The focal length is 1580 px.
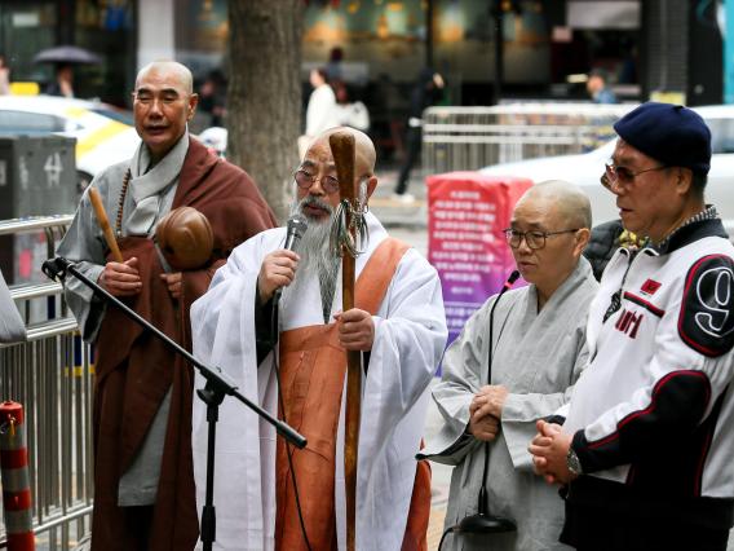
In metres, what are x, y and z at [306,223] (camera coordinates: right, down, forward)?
(-0.18, -0.15, 4.66)

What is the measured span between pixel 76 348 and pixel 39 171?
2693 mm

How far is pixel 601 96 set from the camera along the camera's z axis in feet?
74.4

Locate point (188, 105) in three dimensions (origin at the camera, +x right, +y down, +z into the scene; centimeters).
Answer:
(-63, -60, 558)

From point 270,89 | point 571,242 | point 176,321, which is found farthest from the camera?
point 270,89

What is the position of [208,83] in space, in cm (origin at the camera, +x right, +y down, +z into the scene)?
(-259, -313, 2571)

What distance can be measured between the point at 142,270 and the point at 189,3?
72.9 ft

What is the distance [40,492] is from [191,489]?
1.19 m

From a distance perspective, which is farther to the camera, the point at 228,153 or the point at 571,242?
the point at 228,153

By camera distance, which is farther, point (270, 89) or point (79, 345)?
point (270, 89)

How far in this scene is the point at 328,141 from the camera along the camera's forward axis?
4.50 meters

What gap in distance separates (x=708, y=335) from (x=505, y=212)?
617cm

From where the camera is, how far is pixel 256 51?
10.7m

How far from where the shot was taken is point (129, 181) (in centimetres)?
553

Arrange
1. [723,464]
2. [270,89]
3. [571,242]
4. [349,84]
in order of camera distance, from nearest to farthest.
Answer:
1. [723,464]
2. [571,242]
3. [270,89]
4. [349,84]

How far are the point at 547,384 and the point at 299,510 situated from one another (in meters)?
0.83

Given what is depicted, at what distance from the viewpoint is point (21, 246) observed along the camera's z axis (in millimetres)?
8449

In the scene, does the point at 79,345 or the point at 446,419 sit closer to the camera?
the point at 446,419

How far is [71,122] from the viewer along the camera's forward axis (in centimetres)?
1684

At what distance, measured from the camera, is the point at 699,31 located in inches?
1001

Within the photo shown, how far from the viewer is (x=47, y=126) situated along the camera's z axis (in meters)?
16.9

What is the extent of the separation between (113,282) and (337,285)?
3.14ft

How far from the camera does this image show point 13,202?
8.71 metres
